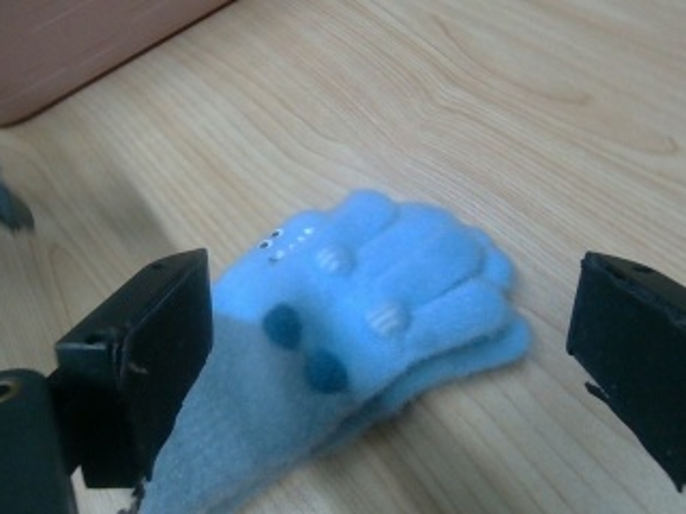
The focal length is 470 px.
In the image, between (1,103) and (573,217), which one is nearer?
(573,217)

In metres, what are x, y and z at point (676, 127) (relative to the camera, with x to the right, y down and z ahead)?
(0.141, -0.055, 0.195)

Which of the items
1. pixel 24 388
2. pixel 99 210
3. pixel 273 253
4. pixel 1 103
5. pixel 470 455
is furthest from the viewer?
pixel 1 103

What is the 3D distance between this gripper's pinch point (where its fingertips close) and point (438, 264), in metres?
0.060

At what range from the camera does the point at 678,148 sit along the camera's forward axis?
0.621ft

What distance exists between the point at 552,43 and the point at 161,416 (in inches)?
9.60

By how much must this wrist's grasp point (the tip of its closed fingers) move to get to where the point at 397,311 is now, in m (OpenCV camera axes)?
(0.009, 0.012, 0.045)

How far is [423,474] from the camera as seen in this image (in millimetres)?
144

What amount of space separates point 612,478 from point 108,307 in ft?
0.473

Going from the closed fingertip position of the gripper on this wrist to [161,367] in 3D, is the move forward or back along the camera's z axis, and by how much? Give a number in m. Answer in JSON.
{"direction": "back", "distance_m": 0.035}

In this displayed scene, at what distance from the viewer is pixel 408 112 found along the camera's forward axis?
0.726 feet

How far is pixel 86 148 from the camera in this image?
242 millimetres

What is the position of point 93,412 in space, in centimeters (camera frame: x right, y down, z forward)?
(-3.6, 2.2, 6.7)

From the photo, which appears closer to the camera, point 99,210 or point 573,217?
point 573,217

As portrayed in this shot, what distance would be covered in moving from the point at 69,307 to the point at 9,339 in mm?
26

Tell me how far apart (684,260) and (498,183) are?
72 mm

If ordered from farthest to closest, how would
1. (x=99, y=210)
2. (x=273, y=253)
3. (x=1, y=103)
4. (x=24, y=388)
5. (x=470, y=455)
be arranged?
(x=1, y=103) → (x=99, y=210) → (x=273, y=253) → (x=470, y=455) → (x=24, y=388)

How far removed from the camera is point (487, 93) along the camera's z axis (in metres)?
0.220

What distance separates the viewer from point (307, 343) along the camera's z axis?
0.498ft

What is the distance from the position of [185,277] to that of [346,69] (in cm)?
18.9

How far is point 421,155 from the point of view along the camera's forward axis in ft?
0.681

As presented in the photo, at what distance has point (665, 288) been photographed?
76 millimetres

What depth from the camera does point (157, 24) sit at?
26.8cm

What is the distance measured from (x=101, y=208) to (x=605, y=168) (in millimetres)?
224

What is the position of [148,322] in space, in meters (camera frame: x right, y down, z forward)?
(-0.030, 0.010, 0.073)

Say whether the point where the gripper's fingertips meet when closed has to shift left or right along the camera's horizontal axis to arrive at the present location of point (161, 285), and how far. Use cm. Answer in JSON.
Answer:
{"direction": "left", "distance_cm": 4.0}

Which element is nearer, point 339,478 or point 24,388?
point 24,388
